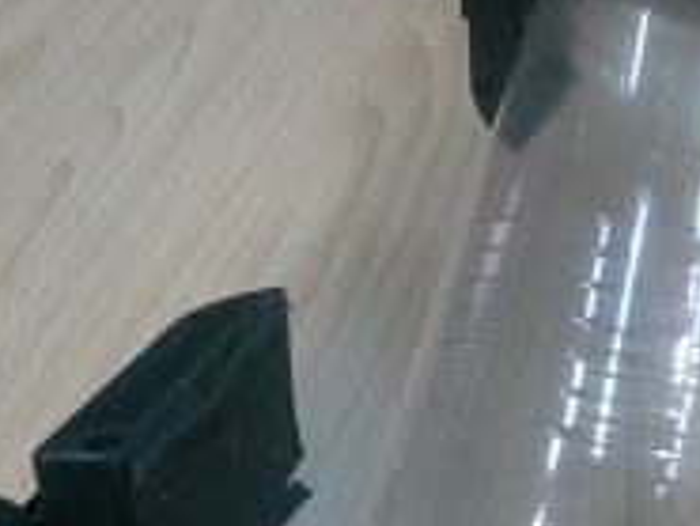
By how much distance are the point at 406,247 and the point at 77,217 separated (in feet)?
0.374

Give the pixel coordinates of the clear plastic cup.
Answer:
(660,300)

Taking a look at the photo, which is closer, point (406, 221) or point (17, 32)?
point (406, 221)

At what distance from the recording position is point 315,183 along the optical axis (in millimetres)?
285

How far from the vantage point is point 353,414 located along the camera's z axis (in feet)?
0.695

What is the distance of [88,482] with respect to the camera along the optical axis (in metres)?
0.071

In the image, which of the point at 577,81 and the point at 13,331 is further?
the point at 13,331

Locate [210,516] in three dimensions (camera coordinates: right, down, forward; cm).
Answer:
(-1.3, 2.4, 8.1)

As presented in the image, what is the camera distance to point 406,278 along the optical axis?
0.244 m

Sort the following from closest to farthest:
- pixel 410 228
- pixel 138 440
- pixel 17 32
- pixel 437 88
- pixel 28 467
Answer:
pixel 138 440
pixel 28 467
pixel 410 228
pixel 437 88
pixel 17 32

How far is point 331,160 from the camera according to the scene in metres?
0.291

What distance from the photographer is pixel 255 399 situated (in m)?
0.091

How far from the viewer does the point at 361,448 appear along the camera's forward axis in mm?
204

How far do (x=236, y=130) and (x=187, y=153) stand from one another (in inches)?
0.76

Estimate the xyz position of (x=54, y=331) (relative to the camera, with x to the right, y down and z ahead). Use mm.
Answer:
(-83, 20, 257)

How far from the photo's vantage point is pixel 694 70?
0.311ft

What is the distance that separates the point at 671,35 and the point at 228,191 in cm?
20.9

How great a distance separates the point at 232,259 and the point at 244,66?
0.115 m
